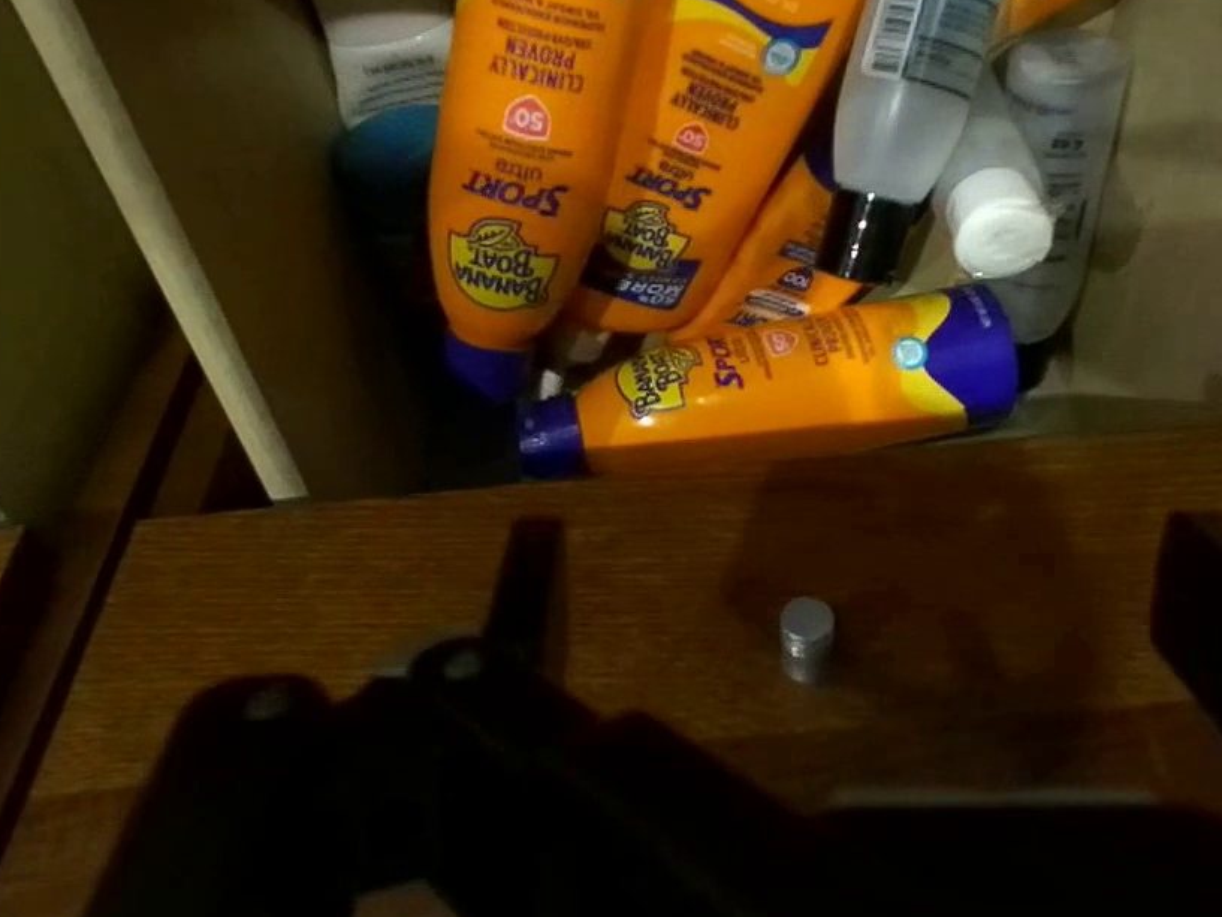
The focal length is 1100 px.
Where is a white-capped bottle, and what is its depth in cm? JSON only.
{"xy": [989, 187], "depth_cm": 33.5}
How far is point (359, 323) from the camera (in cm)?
38.0
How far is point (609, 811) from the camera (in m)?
0.09
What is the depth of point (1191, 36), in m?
0.33
